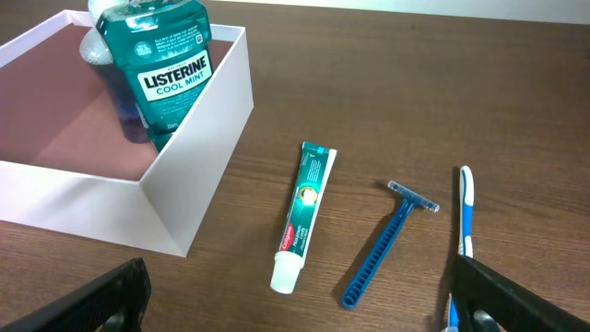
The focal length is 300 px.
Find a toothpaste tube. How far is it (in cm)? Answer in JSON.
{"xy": [318, 157], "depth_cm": 28.3}
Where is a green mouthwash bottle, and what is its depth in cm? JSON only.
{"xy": [157, 30], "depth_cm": 20.5}
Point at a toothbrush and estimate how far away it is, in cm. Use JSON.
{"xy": [466, 181], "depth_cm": 26.5}
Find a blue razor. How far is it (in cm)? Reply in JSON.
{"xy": [415, 199], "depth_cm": 25.3}
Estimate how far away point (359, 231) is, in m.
0.245
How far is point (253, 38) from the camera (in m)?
0.470
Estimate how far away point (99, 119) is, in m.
0.332
